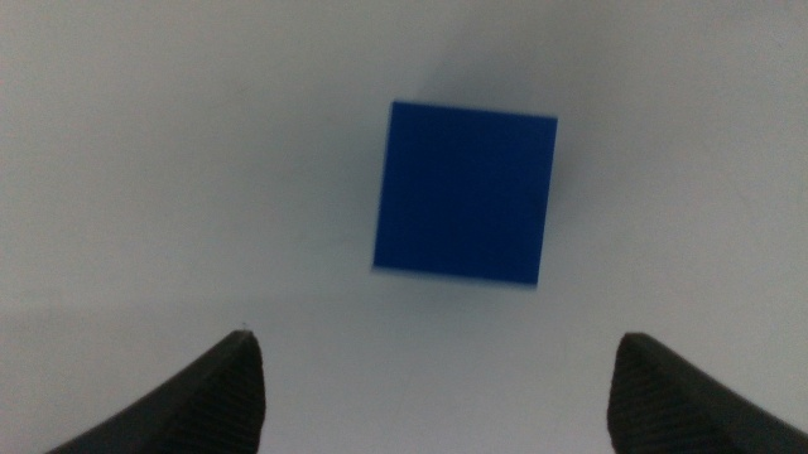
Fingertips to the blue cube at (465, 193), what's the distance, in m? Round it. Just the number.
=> 0.06
